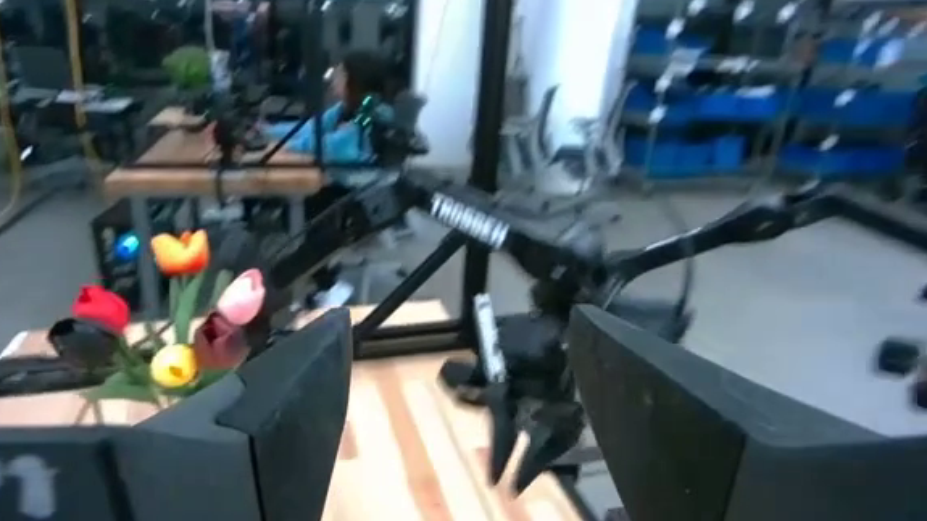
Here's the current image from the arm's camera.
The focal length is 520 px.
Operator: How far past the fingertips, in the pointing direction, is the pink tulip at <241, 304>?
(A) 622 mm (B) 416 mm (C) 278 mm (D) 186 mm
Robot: (C)
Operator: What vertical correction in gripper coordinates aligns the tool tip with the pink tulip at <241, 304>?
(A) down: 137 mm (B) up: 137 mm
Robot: (A)
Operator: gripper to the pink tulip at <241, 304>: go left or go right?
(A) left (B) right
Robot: (A)
